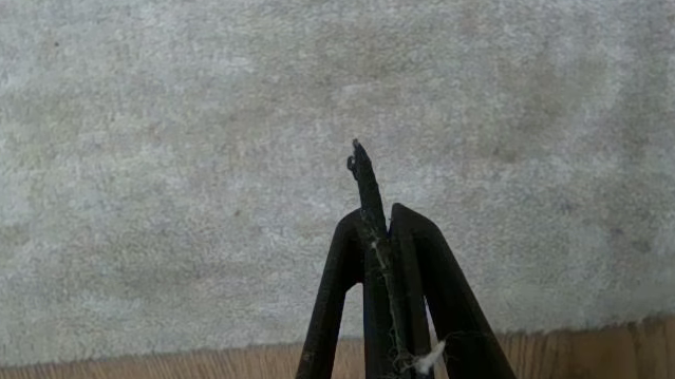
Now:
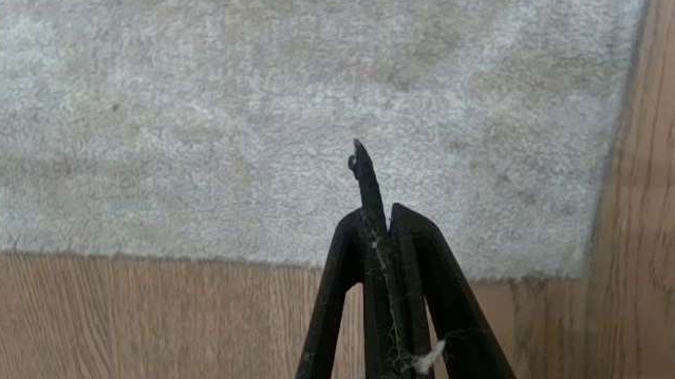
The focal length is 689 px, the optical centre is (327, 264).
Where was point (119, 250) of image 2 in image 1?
[251, 342]
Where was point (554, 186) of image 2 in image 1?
[666, 231]
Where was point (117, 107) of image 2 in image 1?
[239, 212]
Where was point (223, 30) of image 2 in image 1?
[332, 130]
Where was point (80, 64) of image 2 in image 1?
[201, 179]
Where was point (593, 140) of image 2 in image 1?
out of view
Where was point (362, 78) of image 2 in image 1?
[469, 156]
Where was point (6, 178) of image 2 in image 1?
[141, 290]
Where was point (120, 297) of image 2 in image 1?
out of view
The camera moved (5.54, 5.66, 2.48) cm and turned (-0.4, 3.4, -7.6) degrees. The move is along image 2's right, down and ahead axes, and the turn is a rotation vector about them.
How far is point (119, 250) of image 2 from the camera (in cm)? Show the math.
Match in image 1: (251, 342)
Lens distortion: small
Without the rotation = (251, 342) rotated by (0.4, -3.4, 7.6) degrees = (200, 324)
Disparity in x = 200 − 119 = 81 px
Pixels from centre = 200 − 327 = -127 px
Depth = (focal length × move right − pixels from centre × move ahead) / disparity = (689 × 5.54 − (-127) × 2.48) / 81 = (3817.06 − (-314.96)) / 81 = 4132.02 / 81 = 51.0 cm
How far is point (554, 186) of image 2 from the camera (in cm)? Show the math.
Match in image 1: (666, 231)
Lens distortion: small
Without the rotation = (666, 231) rotated by (0.4, -3.4, 7.6) degrees = (618, 268)
Disparity in y = 268 − 186 = 82 px
Pixels from centre = 268 − 264 = 4 px
Depth = (focal length × move down − pixels from centre × move ahead) / disparity = (689 × 5.66 − 4 × 2.48) / 82 = (3899.74 − 9.92) / 82 = 3889.82 / 82 = 47.4 cm
